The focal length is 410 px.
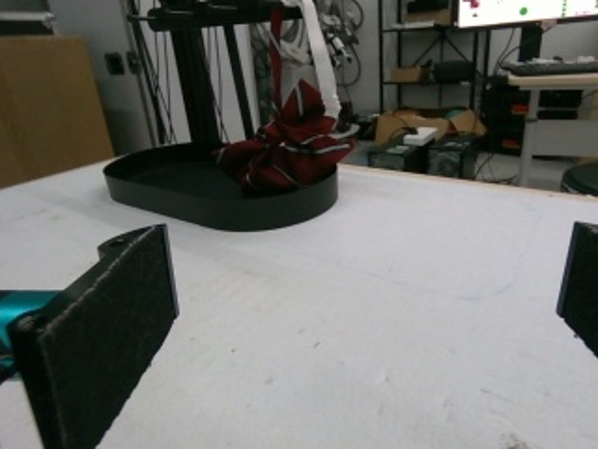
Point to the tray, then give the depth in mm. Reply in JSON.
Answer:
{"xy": [206, 202], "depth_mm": 357}

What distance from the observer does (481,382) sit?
18.0 cm

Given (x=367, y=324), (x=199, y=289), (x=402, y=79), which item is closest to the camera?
(x=367, y=324)

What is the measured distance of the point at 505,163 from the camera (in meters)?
2.495

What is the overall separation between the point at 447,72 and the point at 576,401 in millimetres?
3086

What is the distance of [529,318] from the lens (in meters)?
0.215

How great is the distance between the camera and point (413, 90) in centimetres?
334.9

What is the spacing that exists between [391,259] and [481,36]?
3175mm

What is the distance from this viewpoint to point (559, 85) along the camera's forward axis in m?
1.211

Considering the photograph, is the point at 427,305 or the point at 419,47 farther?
the point at 419,47

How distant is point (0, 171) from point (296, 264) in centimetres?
187.6

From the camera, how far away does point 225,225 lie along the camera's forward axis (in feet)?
1.185

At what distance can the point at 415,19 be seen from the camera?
9.798 ft

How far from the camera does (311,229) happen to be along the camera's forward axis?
35.0cm

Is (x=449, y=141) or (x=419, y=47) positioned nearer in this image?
(x=449, y=141)

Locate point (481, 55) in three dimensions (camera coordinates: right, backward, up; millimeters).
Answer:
(1345, -2901, 1247)

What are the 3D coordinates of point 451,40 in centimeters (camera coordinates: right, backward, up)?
(116.8, -302.9, 141.0)

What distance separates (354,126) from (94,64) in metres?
1.892
